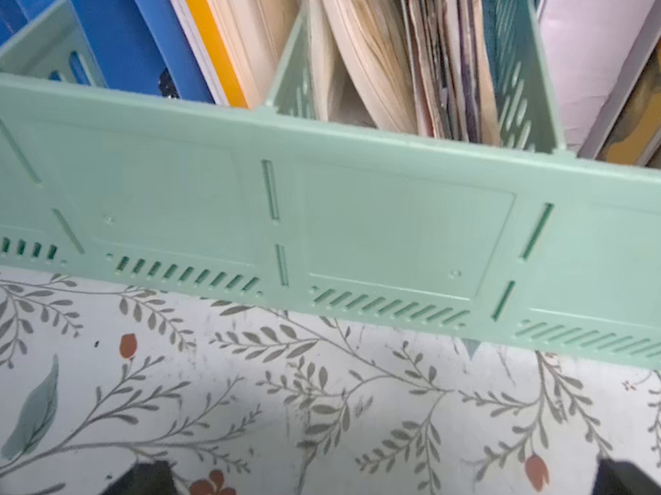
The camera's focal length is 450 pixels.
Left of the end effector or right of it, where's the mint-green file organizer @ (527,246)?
Right

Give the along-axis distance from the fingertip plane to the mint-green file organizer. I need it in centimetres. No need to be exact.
6 cm

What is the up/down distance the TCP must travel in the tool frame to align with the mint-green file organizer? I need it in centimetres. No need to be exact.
2 cm up

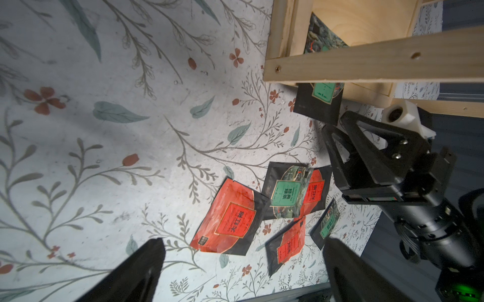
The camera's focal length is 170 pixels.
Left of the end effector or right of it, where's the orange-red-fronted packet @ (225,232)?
Left

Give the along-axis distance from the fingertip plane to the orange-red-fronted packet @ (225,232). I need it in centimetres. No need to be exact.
7 cm

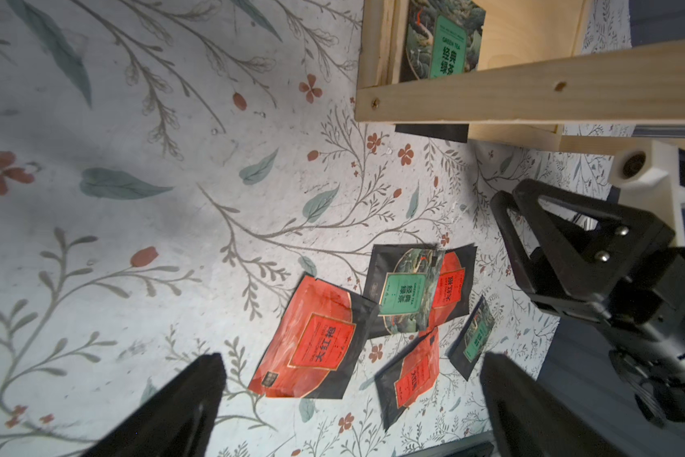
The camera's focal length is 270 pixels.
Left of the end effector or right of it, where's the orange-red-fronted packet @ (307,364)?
Left

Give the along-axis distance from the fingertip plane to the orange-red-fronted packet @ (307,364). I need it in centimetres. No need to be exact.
7 cm

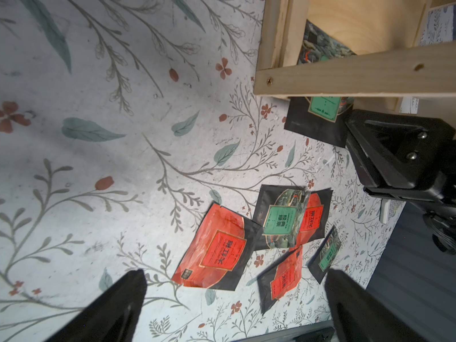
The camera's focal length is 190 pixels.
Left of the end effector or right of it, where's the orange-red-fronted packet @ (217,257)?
Left

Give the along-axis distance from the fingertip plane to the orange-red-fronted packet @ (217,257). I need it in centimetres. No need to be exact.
8 cm

